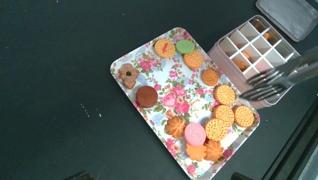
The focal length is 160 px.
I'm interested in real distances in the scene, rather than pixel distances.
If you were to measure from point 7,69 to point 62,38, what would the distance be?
114 mm

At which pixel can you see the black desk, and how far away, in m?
[56, 75], 0.319 m

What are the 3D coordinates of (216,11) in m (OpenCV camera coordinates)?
(0.163, -0.230, 0.467)

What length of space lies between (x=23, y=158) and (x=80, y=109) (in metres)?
0.11

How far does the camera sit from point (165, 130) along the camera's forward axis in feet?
1.06

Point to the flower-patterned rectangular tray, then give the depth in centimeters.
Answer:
[175,91], 35.6 centimeters

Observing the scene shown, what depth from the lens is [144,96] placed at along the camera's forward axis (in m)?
0.32

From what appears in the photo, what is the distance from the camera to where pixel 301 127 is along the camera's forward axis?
396 millimetres

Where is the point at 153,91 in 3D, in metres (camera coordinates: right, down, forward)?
(-0.014, 0.002, 0.328)

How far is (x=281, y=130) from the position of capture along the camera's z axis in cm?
38.2

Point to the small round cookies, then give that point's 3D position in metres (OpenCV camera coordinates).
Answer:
[216, 130], at (0.113, 0.078, 0.329)

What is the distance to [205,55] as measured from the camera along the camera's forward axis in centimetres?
39.1

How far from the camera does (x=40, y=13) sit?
0.35 meters

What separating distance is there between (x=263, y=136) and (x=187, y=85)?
205mm

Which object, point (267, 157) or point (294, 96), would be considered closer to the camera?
point (267, 157)

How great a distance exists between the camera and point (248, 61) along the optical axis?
1.186 ft

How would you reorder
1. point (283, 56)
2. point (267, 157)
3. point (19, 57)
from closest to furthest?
point (19, 57) < point (267, 157) < point (283, 56)

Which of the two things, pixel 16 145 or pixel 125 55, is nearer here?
pixel 16 145

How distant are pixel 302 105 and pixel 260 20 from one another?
0.25m

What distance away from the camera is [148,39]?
0.39m
